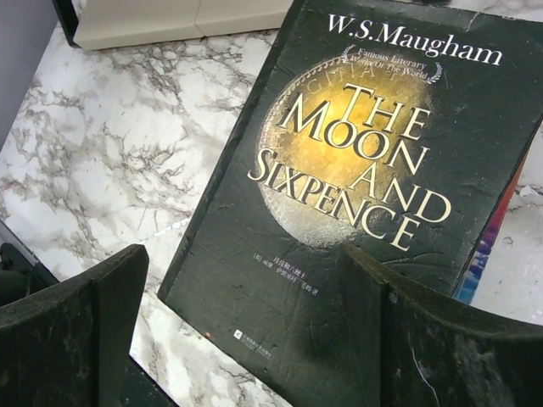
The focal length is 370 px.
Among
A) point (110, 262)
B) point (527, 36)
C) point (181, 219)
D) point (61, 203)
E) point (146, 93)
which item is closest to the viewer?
point (110, 262)

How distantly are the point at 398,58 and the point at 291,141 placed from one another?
0.231 feet

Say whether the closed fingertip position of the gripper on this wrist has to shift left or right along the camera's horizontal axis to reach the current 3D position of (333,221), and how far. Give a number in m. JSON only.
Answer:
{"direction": "right", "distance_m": 0.045}

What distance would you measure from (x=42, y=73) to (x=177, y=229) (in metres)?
0.433

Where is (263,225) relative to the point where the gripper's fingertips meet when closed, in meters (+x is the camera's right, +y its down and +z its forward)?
(0.008, -0.007, 0.065)

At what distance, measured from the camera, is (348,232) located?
0.191m

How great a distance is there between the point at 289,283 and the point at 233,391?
19.4 centimetres

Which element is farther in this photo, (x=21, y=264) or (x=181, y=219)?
(x=21, y=264)

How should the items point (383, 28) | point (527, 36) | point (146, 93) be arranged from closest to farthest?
point (527, 36) < point (383, 28) < point (146, 93)

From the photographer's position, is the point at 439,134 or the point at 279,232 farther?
the point at 279,232

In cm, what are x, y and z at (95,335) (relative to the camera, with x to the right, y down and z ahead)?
(-4.7, 3.5, 9.6)

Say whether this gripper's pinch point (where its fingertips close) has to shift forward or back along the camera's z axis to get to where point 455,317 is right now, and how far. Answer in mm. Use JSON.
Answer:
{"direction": "back", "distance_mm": 72}

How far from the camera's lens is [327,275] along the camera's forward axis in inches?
7.57

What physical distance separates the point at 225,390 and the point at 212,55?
36.4cm

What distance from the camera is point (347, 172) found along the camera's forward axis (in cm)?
19.7

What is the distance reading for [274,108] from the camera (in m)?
0.224

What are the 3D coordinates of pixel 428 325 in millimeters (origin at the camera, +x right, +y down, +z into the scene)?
(31, 24, 73)

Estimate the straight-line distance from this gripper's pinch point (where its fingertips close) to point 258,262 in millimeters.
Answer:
64

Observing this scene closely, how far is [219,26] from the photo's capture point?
41.1 cm

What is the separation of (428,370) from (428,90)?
0.151 metres

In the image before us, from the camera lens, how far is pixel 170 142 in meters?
0.436

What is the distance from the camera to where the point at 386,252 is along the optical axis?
7.17 inches

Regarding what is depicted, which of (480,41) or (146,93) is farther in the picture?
(146,93)

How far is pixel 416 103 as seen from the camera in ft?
0.614

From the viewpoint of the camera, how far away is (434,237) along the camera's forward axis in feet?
0.572

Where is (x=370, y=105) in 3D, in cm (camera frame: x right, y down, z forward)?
(5.2, -5.2, 19.7)
